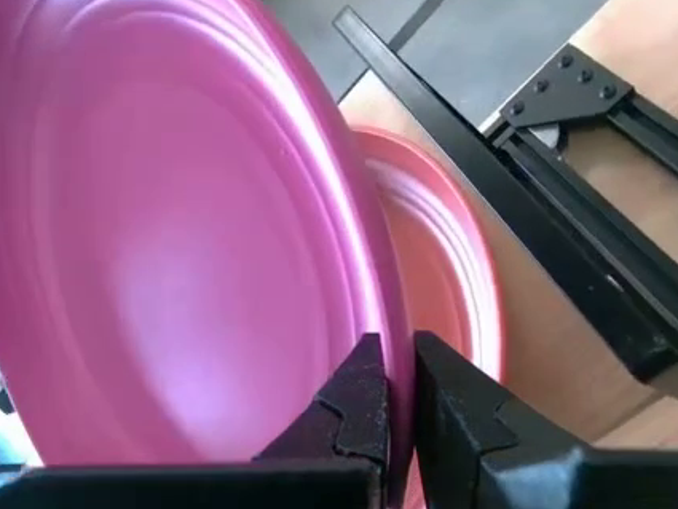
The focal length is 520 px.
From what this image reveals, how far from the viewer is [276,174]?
0.128m

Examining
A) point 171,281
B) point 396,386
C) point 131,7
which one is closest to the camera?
point 396,386

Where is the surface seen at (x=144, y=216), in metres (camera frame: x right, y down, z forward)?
(-0.060, -0.012, 0.163)

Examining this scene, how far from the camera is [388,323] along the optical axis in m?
0.086

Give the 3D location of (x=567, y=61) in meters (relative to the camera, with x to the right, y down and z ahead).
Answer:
(0.150, -0.127, 0.340)

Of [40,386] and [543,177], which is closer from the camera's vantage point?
[40,386]

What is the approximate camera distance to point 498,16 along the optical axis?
156.4cm

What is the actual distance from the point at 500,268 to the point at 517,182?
4.0 cm

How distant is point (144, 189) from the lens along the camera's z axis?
0.160 m

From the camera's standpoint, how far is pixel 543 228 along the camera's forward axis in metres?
0.146

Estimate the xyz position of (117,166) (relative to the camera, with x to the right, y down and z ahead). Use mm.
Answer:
(-70, -28, 165)

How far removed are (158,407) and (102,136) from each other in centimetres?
8.9

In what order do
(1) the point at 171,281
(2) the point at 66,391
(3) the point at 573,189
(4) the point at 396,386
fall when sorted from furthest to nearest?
(3) the point at 573,189, (2) the point at 66,391, (1) the point at 171,281, (4) the point at 396,386

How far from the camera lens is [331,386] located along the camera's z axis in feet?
0.254

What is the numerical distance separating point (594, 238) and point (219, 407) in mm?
248

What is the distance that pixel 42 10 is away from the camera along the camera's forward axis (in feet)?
0.505

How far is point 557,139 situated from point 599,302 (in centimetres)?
23.9

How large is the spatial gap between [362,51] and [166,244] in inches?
4.95

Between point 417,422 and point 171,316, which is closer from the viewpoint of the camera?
point 417,422

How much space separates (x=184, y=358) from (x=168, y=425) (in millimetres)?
24

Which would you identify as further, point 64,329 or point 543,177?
point 543,177

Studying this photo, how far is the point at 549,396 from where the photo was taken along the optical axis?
6.43 inches

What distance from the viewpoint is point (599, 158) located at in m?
0.327
